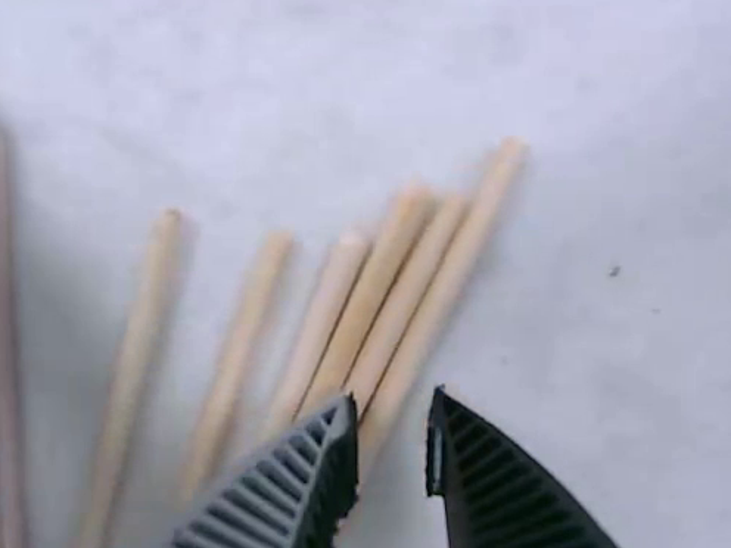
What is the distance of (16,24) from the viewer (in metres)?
0.121

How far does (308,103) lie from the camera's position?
12.0 cm

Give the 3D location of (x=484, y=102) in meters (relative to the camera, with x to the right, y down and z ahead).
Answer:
(0.021, -0.030, 0.117)

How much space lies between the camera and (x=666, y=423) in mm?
133

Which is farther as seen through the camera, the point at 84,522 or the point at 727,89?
the point at 84,522

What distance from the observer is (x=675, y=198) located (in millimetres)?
118

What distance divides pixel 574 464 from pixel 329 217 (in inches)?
2.89

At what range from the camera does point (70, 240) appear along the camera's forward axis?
0.134 metres

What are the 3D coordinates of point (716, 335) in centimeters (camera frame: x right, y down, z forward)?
(6.8, 1.2, 12.5)

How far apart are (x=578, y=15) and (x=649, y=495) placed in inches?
3.85

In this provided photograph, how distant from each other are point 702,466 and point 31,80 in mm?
150

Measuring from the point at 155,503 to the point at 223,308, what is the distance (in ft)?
0.173

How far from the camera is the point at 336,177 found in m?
0.124

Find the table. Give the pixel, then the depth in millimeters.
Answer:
(663,123), 115 millimeters

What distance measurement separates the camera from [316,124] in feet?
0.398

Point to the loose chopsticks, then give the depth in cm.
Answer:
(367, 301), 13.0 cm

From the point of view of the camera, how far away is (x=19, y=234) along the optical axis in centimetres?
13.4
